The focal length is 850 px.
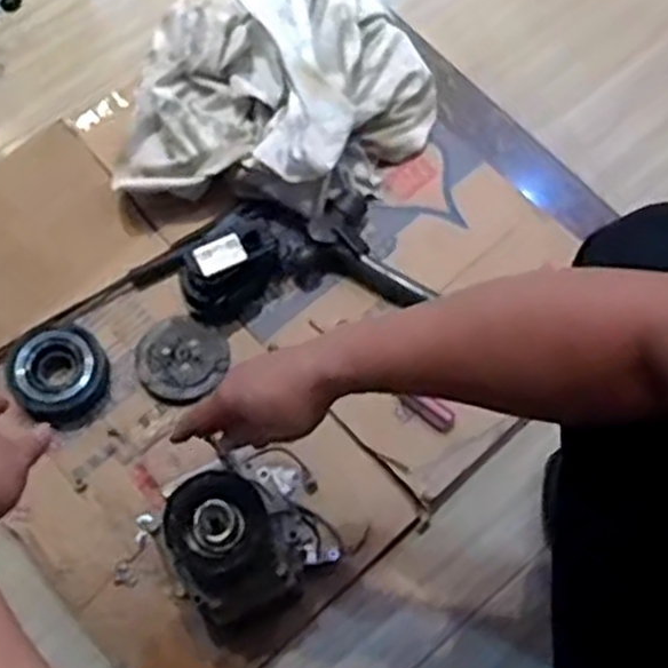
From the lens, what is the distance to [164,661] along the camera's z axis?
847 mm

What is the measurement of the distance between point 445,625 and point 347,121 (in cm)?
57.0

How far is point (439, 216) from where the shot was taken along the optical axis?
3.413 feet

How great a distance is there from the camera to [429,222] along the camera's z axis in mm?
1037

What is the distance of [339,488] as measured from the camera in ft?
2.940

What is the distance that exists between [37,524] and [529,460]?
52.0 centimetres

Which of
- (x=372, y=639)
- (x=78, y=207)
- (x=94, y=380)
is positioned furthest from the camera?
(x=78, y=207)

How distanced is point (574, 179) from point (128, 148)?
1.832 feet

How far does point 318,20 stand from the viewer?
3.434 feet

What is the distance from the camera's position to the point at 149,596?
0.864 metres

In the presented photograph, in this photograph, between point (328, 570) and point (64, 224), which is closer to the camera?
point (328, 570)

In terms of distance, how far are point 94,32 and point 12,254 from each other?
0.422 metres

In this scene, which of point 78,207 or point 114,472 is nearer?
point 114,472

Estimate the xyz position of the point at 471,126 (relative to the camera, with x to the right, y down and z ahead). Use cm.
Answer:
(17.8, -26.8, 110.8)

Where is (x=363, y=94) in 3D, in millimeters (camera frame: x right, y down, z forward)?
(36, -293, 1054)

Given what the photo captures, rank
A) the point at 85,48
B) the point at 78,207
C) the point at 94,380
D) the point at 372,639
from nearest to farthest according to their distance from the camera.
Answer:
the point at 372,639 → the point at 94,380 → the point at 78,207 → the point at 85,48

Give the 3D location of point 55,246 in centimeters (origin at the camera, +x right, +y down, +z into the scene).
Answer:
(-33.4, -10.5, 103.8)

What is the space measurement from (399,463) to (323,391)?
0.349m

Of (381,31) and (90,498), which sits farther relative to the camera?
(381,31)

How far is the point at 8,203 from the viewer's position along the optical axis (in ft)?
3.332

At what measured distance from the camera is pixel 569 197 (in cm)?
107.0

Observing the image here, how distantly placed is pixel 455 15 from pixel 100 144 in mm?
525

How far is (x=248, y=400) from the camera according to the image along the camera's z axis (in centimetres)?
60.3
